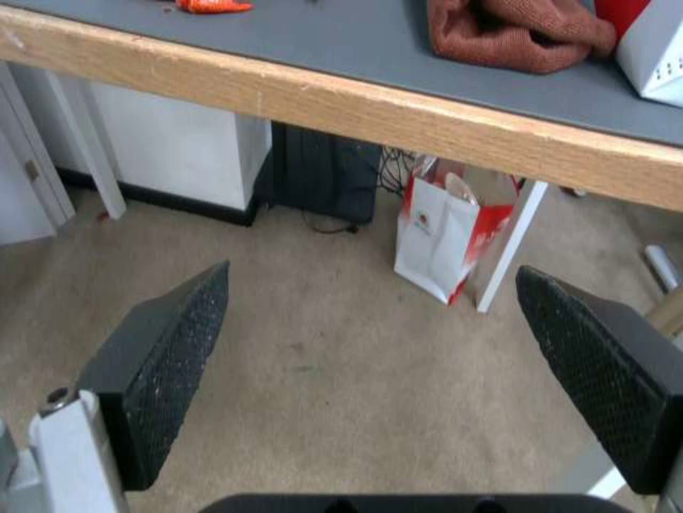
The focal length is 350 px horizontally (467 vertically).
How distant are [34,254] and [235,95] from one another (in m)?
1.298

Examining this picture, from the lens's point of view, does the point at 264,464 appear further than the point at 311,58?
Yes

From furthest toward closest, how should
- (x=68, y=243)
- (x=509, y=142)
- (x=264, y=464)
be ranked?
1. (x=68, y=243)
2. (x=264, y=464)
3. (x=509, y=142)

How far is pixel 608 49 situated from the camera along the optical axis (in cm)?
23.9

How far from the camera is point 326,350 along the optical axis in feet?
3.386

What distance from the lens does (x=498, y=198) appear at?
3.441 ft

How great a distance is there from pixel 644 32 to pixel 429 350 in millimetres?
894

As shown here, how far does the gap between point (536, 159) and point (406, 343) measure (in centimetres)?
90.3

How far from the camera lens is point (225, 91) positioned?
0.686 ft

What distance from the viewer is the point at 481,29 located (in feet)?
0.741

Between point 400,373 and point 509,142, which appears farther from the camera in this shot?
point 400,373

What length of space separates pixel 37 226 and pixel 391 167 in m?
1.266

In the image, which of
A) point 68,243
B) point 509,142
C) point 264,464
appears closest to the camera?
point 509,142

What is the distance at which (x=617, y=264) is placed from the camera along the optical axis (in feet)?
4.248

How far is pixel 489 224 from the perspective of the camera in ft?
3.257

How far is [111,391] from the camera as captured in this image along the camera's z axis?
6.4 centimetres

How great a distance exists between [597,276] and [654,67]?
50.67 inches

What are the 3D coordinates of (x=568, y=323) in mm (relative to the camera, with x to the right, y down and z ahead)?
(63, 12, 97)

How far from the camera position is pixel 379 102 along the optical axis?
19.6 cm

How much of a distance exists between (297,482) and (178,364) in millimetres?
836

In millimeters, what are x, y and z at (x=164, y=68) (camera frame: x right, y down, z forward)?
(-107, -89, 208)

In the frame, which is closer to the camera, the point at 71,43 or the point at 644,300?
the point at 71,43

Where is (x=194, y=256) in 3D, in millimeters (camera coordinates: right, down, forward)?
(-495, -17, 1172)
